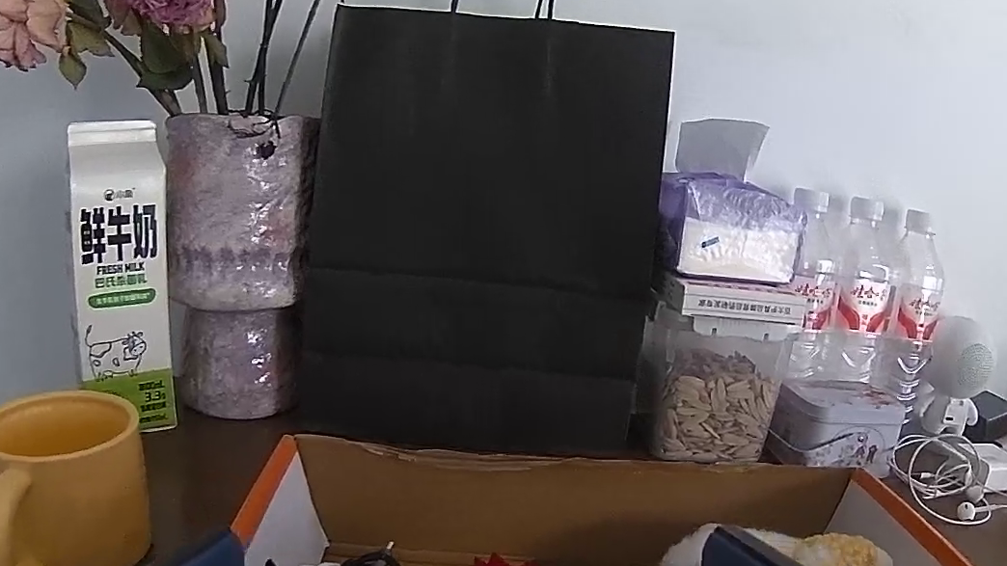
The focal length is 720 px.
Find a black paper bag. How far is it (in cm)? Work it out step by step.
Location: (488, 233)
Opposite edges: (318, 161), (657, 194)
Apparent size = sqrt((657 - 318)^2 + (194 - 161)^2) = 341 px
Real size ≈ 24.5 cm
Distance = focal length * real size / apparent size = 720 * 24.5 / 341 = 51.7 cm
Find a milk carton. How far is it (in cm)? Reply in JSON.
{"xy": [122, 277], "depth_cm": 46.8}
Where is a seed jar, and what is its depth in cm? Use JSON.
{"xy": [715, 388], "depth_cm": 52.8}
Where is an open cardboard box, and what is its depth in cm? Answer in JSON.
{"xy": [575, 494], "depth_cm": 37.5}
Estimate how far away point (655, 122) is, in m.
0.478
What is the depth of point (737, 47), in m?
0.569
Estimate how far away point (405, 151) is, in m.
0.502
